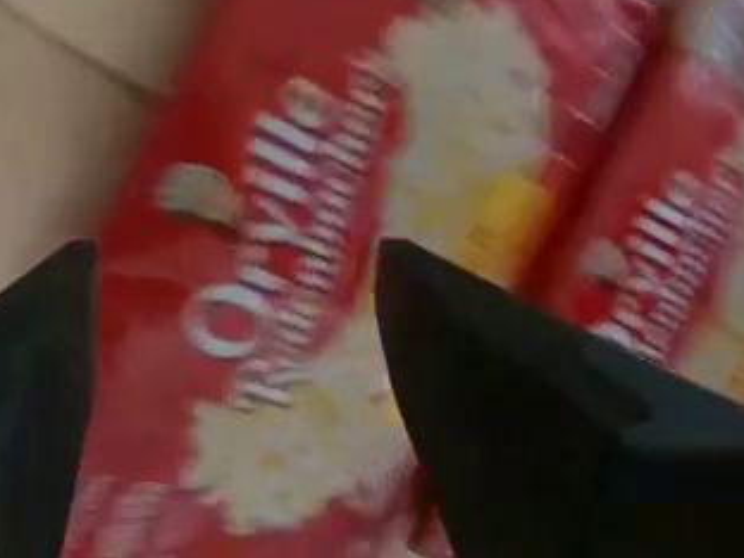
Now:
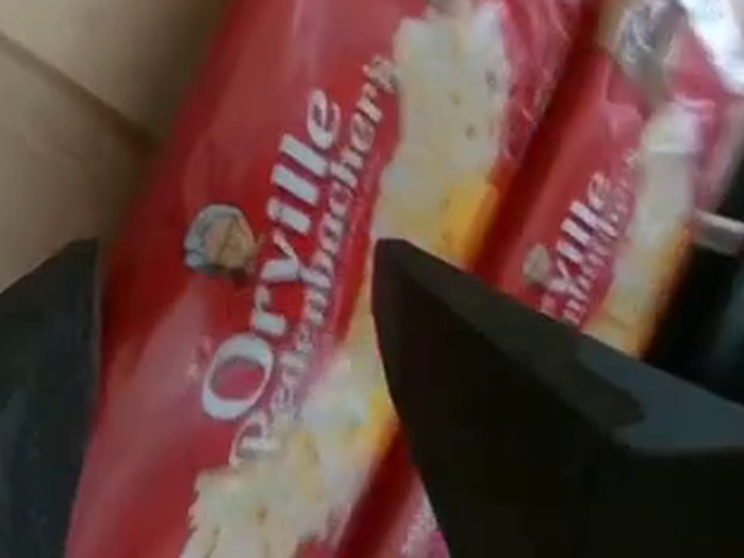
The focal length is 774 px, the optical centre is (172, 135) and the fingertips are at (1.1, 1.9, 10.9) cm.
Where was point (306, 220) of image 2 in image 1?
[299, 191]
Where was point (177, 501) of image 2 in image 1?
[175, 423]
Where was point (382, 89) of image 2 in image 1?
[380, 81]
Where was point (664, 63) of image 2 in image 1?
out of view
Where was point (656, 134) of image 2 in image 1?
out of view
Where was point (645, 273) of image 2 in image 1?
out of view
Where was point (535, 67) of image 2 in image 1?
[583, 67]
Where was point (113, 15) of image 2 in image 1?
[149, 12]
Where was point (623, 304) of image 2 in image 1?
[741, 313]
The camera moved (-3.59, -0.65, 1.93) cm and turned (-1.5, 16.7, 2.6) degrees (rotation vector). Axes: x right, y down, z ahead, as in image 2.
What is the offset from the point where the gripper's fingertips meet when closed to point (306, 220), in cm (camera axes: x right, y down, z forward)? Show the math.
Same point in image 1: (299, 191)
Lens distortion: small
Corrected for the turn = (299, 191) rotated by (1.5, -16.7, -2.6) degrees = (74, 170)
Disparity in x = 74 - 306 = -232 px
Pixels from centre = 74 - 172 = -98 px
Depth = (focal length · move right - pixels from centre · move ahead) / disparity = (774 · (-3.59) - (-98) · 1.93) / (-232) = (-2778.66 - (-189.14)) / (-232) = -2589.52 / (-232) = 11.2 cm
Right of the camera = (x - centre x) · depth / focal length = (306 - 172) · 11.2 / 774 = 1.9 cm
Down from the camera = (y - centre y) · depth / focal length = (220 - 135) · 11.2 / 774 = 1.2 cm
Offset = (right, down, depth) - fingertips = (1.9, 1.2, 11.2) - (1.1, 1.9, 10.9) = (0.8, -0.7, 0.3) cm
Between the fingers? yes
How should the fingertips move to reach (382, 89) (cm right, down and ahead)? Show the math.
Same point in image 1: (380, 81)
Lens distortion: small
Corrected for the turn = (380, 81) rotated by (1.5, -16.7, -2.6) degrees = (147, 59)
Disparity in x = 147 - 382 = -235 px
Pixels from centre = 147 - 172 = -25 px
Depth = (focal length · move right - pixels from centre · move ahead) / disparity = (774 · (-3.59) - (-25) · 1.93) / (-235) = (-2778.66 - (-48.25)) / (-235) = -2730.41 / (-235) = 11.6 cm
Right of the camera = (x - centre x) · depth / focal length = (382 - 172) · 11.6 / 774 = 3.1 cm
Down from the camera = (y - centre y) · depth / focal length = (89 - 135) · 11.6 / 774 = -0.7 cm
Offset = (right, down, depth) - fingertips = (3.1, -0.7, 11.6) - (1.1, 1.9, 10.9) = (2.0, -2.6, 0.7) cm
Between the fingers? no
